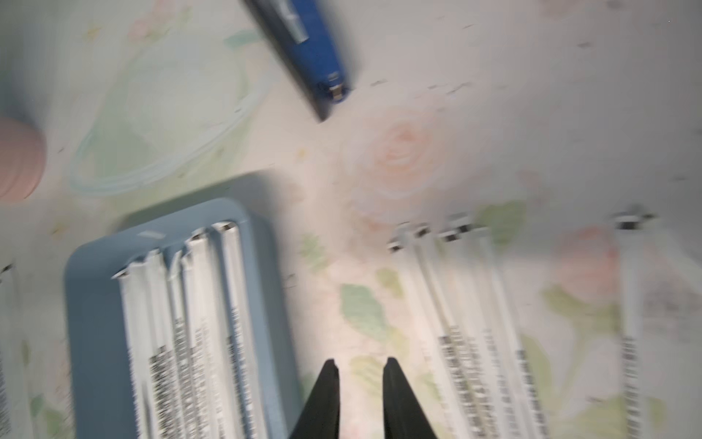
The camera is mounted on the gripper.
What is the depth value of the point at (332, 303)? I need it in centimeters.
That's 20.6 centimeters.
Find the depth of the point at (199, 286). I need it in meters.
Maybe 0.227 meters.
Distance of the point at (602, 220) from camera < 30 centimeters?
Yes.
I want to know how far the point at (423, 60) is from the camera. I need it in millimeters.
That's 207 millimeters.
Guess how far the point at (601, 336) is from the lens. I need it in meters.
Roughly 0.165 meters from the viewpoint.
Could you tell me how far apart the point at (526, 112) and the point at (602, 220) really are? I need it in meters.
Straight line: 0.089 meters.
